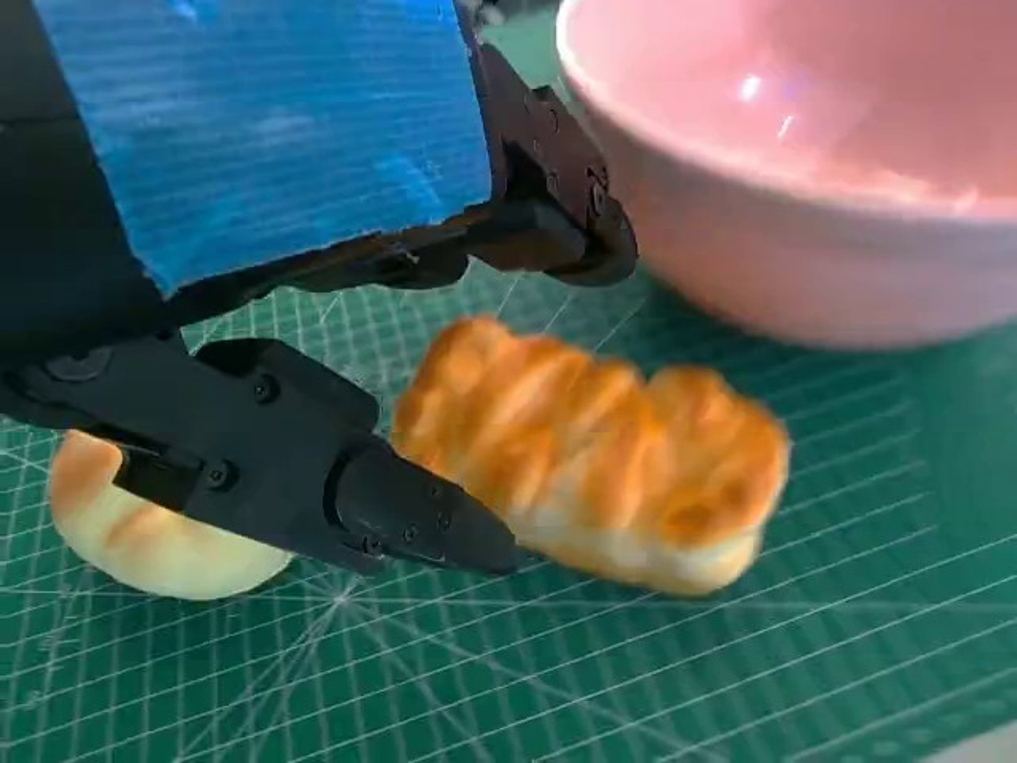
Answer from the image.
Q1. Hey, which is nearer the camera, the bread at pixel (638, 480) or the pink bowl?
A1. Between the bread at pixel (638, 480) and the pink bowl, the one that comes first in depth is the bread.

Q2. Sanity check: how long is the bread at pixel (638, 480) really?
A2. At full length, the bread at pixel (638, 480) measures close to 4.5 inches.

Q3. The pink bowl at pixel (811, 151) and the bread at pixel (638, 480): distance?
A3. From the pink bowl at pixel (811, 151) to the bread at pixel (638, 480) it is 7.6 inches.

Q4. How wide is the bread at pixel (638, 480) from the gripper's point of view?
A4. The width across the bread at pixel (638, 480) works out to 2.5 inches.

